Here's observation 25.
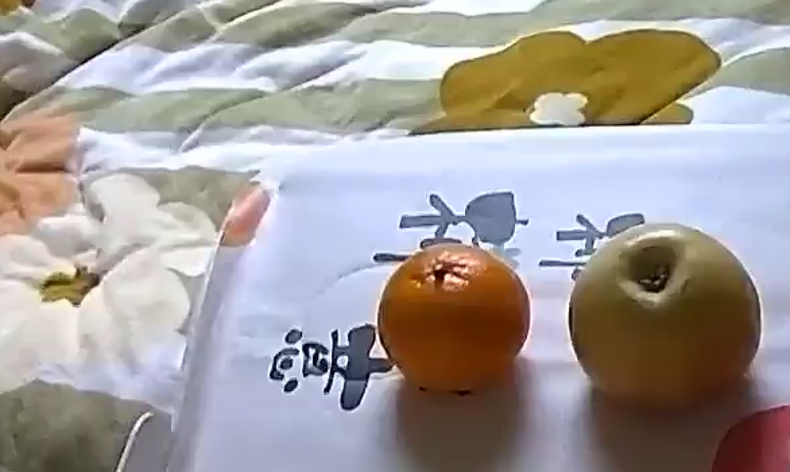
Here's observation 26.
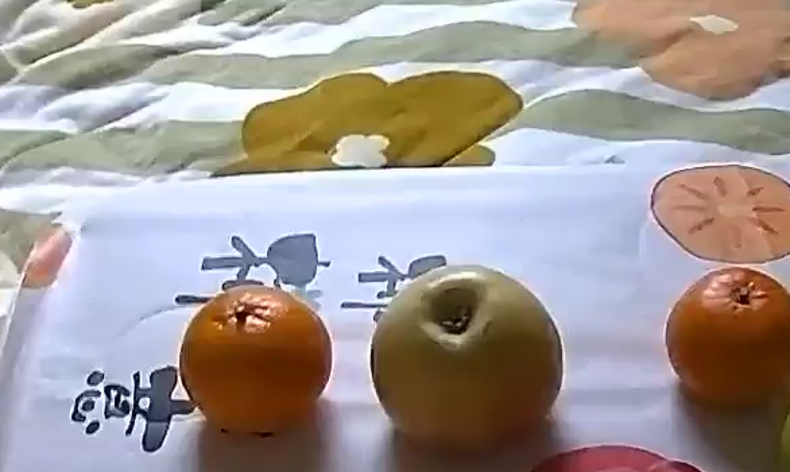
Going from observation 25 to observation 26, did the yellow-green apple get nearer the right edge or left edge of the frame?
left edge

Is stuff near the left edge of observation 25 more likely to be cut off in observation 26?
yes

